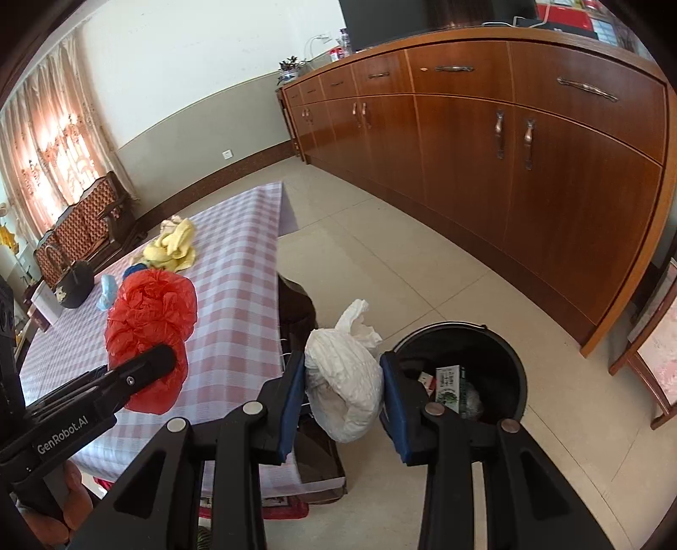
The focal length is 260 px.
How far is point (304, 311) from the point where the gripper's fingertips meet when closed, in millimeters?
567

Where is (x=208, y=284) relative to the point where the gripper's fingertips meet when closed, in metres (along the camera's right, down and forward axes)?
(-0.160, -0.046, 0.155)

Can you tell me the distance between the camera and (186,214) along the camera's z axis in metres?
2.099

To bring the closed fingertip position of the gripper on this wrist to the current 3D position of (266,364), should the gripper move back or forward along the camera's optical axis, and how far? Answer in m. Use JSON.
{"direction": "forward", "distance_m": 0.088}

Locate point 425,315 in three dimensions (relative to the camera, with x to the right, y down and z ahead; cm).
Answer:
(24.8, 7.0, 73.8)

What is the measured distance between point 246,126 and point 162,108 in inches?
36.40

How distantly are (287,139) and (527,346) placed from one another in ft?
8.824

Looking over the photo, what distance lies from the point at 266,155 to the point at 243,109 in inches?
22.72

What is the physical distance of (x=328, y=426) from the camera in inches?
4.01

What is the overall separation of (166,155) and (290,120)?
1.282 m

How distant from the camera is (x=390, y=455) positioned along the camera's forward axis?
48.7 cm

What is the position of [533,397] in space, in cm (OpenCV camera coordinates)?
(47.7, 26.2, 47.4)

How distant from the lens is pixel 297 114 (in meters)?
1.649

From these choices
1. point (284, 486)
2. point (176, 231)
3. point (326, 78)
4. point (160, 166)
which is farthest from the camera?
point (160, 166)

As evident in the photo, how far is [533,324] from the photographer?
1.994 feet

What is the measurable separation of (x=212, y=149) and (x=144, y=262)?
7.752ft

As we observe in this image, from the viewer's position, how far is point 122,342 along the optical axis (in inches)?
4.57

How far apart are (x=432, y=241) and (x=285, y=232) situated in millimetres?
612

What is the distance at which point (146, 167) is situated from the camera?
182.5 centimetres

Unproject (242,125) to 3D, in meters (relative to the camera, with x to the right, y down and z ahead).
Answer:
(-0.970, -1.637, 2.042)

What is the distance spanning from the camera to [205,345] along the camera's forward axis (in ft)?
0.702

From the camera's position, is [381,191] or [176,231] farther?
[381,191]

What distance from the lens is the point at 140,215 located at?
6.782ft

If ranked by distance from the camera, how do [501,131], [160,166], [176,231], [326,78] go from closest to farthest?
1. [176,231]
2. [501,131]
3. [326,78]
4. [160,166]

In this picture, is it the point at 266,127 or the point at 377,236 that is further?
the point at 266,127

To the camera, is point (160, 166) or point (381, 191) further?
point (160, 166)

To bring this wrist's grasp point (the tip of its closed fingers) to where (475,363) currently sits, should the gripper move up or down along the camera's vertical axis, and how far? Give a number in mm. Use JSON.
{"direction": "down", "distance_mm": 103}
